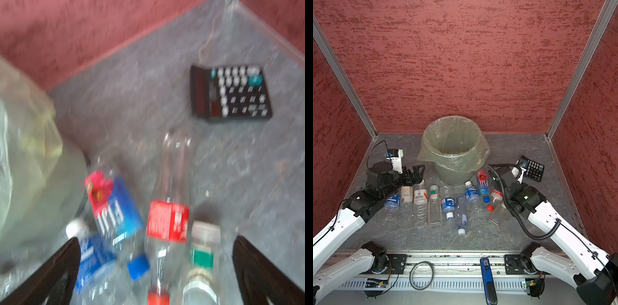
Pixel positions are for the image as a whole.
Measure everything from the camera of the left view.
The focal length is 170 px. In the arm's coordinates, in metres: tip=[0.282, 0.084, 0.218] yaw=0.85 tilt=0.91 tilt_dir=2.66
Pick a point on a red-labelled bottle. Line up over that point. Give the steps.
Red-labelled bottle: pixel (168, 220)
Where the gripper would land: (190, 237)
Gap right in the picture ≈ -0.027 m
Gap up in the picture ≈ 0.020 m
Picture right, in the arm's axes = (cos(yaw), sin(yaw)) = (cos(0.85), sin(0.85)) = (0.660, 0.751)
Picture up, in the arm's axes = (-sin(yaw), cos(yaw)) = (-0.751, 0.660)
Move = gap right · picture right + gap up · picture up = -0.027 · (0.660, 0.751) + 0.020 · (-0.751, 0.660) = (-0.033, -0.007) m
New position = tip + move = (0.282, 0.084) + (-0.033, -0.007) = (0.249, 0.077) m
Length of the move = √((-0.033)² + (-0.007)²) = 0.034 m
Lined up already (within 0.02 m)? 0.034 ≥ 0.02, so no
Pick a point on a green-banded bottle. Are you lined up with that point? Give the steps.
Green-banded bottle: pixel (201, 253)
Where the gripper would land: (190, 237)
Gap right in the picture ≈ 0.014 m
Gap up in the picture ≈ -0.019 m
Picture right, in the arm's axes = (cos(yaw), sin(yaw)) = (cos(0.85), sin(0.85)) = (0.660, 0.751)
Picture up, in the arm's axes = (-sin(yaw), cos(yaw)) = (-0.751, 0.660)
Move = gap right · picture right + gap up · picture up = 0.014 · (0.660, 0.751) + (-0.019) · (-0.751, 0.660) = (0.024, -0.002) m
New position = tip + move = (0.282, 0.084) + (0.024, -0.002) = (0.306, 0.082) m
Length of the move = √(0.024² + (-0.002)²) = 0.024 m
Lined up (within 0.02 m)? 0.024 ≥ 0.02, so no
